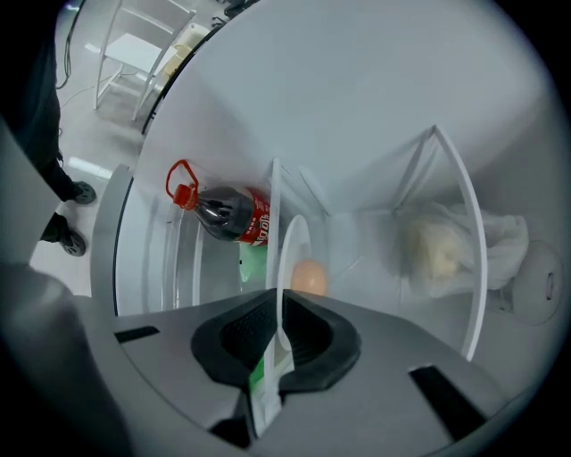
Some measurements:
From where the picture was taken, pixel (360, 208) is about 335 millimetres away.
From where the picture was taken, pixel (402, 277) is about 279 millimetres away.
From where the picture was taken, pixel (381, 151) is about 141 millimetres away.
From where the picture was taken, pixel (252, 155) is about 169 millimetres away.
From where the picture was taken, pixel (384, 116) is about 95 millimetres away.
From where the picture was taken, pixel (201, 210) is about 179 millimetres away.
